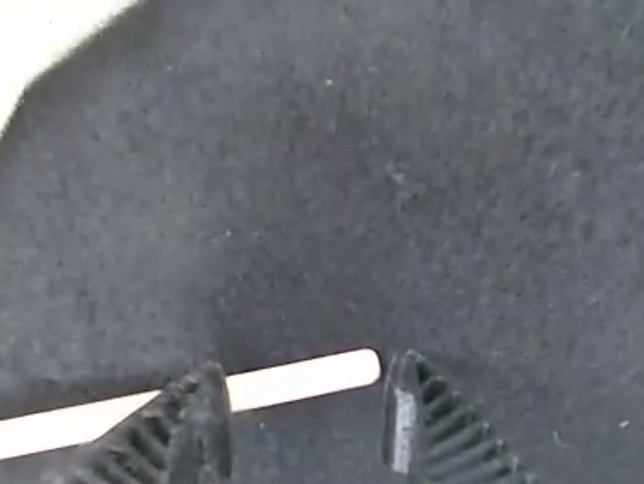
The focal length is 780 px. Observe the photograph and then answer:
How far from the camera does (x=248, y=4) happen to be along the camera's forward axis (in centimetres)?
13.0

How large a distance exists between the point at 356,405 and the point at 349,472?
0.015m

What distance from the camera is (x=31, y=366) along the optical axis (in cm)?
14.1

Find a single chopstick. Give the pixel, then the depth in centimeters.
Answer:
[6, 436], 13.8 centimeters

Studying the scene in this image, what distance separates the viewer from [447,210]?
5.59 inches

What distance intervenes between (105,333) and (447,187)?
6.7cm

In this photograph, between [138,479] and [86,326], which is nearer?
[138,479]

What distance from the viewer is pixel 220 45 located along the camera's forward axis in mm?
131

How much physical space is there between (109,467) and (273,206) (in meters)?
0.058

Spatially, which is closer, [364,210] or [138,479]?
[138,479]

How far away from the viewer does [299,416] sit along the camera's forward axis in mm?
149

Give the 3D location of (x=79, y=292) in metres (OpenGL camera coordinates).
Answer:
(-0.044, -0.009, -0.139)

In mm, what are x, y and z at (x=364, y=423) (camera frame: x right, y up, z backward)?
(8, -35, -150)

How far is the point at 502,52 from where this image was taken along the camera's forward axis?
0.136 m

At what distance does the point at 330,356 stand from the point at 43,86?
6.9 cm

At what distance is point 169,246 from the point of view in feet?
0.454

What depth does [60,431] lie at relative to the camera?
0.138m

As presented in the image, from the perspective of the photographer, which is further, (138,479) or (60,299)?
(60,299)
